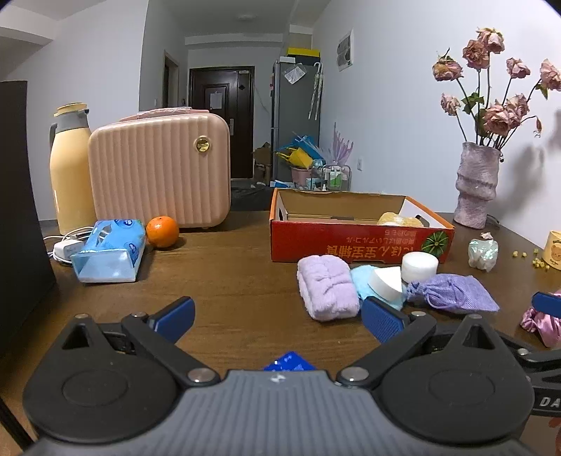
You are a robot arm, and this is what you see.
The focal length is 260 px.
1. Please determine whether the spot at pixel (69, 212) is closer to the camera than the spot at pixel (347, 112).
yes
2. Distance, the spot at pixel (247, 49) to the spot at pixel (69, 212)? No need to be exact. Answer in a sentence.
distance from the spot at pixel (247, 49) to the spot at pixel (69, 212) is roughly 15 feet
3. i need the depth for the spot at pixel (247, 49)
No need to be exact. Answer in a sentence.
The distance from the camera to the spot at pixel (247, 49) is 12 feet.
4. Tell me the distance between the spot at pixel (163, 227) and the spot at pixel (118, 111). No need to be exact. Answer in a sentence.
The straight-line distance between the spot at pixel (163, 227) and the spot at pixel (118, 111) is 8 feet.
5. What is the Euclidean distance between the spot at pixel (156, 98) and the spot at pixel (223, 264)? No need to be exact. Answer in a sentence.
The real-world distance between the spot at pixel (156, 98) and the spot at pixel (223, 264) is approximately 10 feet.
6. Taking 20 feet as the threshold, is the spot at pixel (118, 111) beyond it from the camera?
no
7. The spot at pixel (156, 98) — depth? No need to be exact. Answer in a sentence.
The distance from the camera to the spot at pixel (156, 98) is 9 feet.
